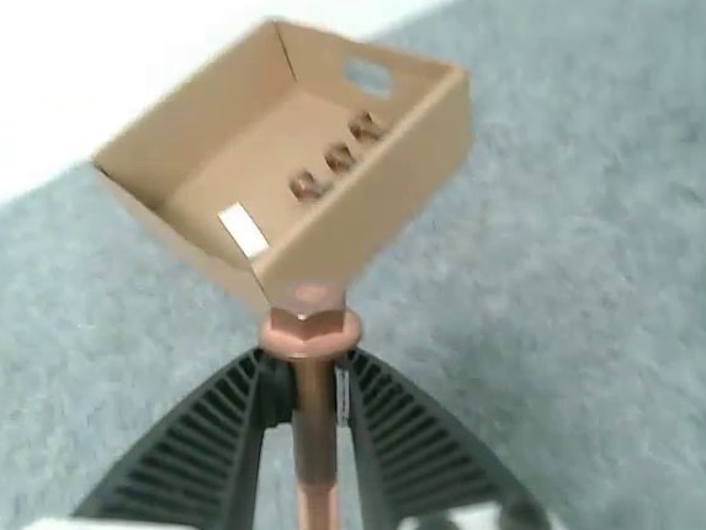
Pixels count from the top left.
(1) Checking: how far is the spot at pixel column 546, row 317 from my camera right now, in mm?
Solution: 309
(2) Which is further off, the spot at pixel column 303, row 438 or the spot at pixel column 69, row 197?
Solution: spot at pixel column 69, row 197
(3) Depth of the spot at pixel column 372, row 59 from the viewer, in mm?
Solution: 405
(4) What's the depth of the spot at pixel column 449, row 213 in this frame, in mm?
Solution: 370
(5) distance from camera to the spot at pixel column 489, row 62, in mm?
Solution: 460
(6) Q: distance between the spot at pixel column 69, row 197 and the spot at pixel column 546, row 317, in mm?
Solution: 393
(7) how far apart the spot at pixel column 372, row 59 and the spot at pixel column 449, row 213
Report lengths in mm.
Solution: 131
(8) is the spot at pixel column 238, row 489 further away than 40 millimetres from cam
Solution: Yes
